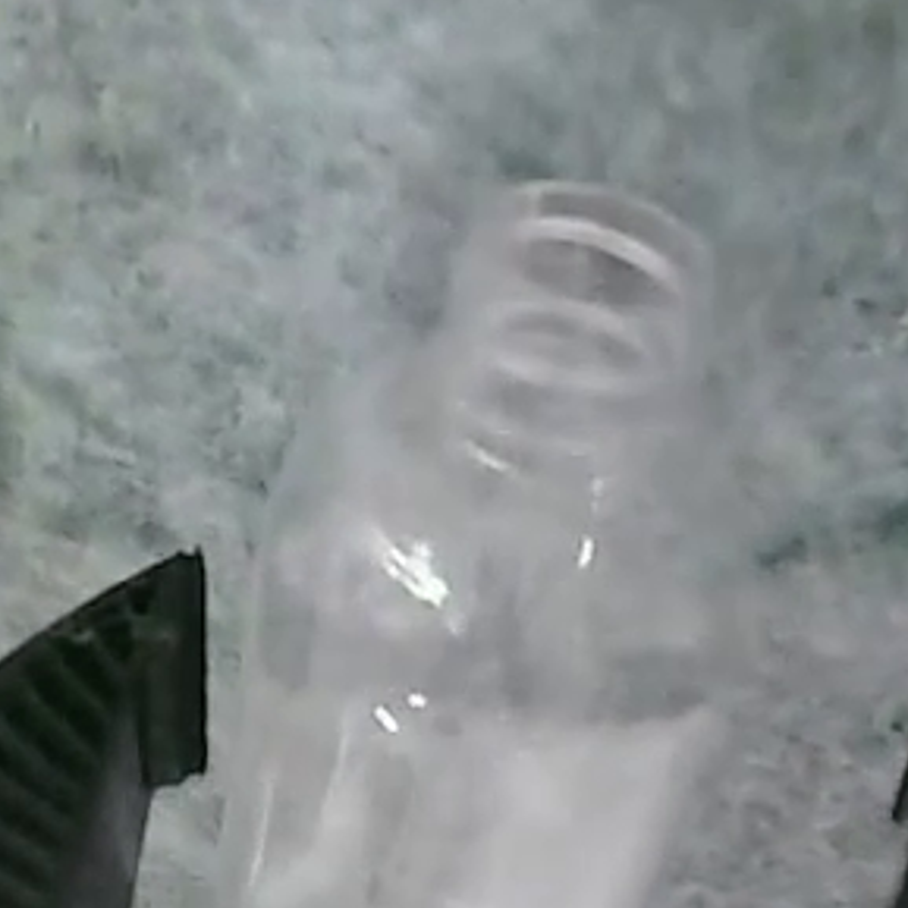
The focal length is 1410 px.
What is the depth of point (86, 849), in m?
0.099
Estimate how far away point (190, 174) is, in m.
0.124
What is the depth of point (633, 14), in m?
0.110
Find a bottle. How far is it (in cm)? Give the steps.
Position in the image: (472, 733)
Edges: (247, 656), (712, 661)
Size in pixels = √((712 − 247)² + (661 − 656)²) = 465 px
Physical size ≈ 5.0 cm
Depth = focal length × physical size / size in pixels = 1410 × 5.0 / 465 = 15.2 cm
